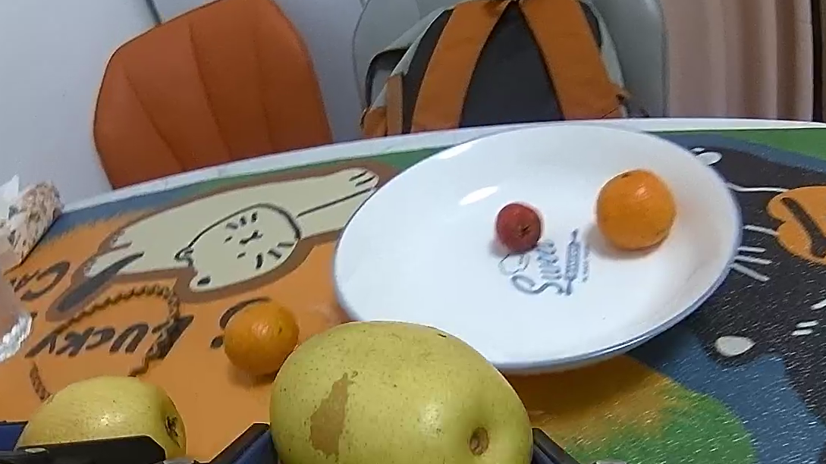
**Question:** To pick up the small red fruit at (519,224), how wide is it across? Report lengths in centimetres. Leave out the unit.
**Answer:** 2.7

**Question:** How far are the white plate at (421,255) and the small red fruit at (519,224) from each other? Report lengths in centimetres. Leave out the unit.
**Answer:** 6.1

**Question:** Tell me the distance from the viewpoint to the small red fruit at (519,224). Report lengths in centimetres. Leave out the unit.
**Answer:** 30.1

